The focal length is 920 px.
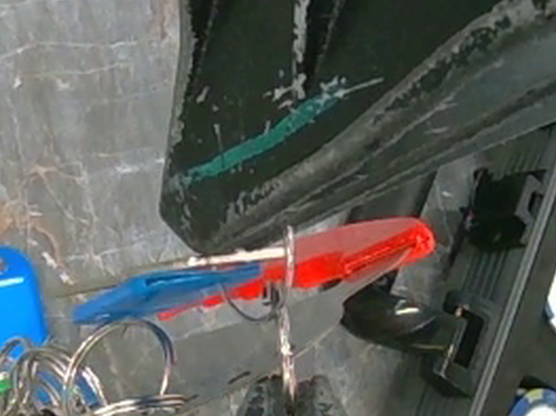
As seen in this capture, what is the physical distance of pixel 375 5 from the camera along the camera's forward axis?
0.317ft

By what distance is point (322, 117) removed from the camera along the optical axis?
4.12 inches

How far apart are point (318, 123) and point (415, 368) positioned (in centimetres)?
27.2

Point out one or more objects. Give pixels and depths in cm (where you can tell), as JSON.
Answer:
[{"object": "keyring", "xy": [351, 250]}, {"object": "keys", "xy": [3, 305], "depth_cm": 29.3}]

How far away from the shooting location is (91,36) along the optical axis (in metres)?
0.33

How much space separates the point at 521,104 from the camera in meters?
0.09

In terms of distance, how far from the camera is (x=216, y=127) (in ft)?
0.40

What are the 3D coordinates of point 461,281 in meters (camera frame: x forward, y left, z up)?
(0.361, -0.073, -0.030)

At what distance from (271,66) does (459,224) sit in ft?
0.88

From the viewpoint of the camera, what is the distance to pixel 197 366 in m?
0.32

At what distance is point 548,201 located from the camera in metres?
0.35

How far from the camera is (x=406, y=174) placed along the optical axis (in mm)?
112

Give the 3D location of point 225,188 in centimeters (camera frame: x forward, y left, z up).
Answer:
(12.2, 0.7, 0.2)

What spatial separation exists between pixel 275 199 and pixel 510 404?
0.24 meters
